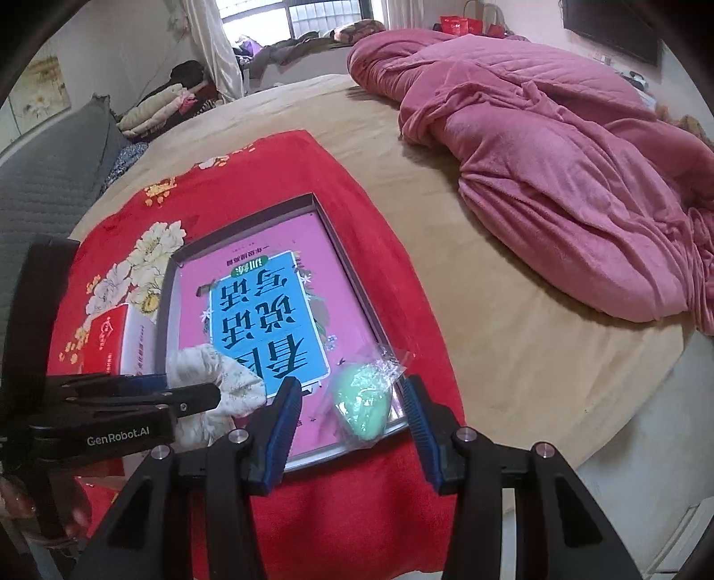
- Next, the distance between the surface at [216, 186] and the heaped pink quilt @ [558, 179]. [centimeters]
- Approximately 56.7 cm.
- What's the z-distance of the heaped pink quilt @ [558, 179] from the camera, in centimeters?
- That's 20.6 cm.
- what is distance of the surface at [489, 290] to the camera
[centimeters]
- It's about 26.0 cm away.
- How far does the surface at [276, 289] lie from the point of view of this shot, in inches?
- 11.3 in.
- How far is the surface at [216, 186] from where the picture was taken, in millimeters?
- Roughly 460 mm from the viewpoint.
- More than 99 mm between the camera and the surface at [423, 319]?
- Yep
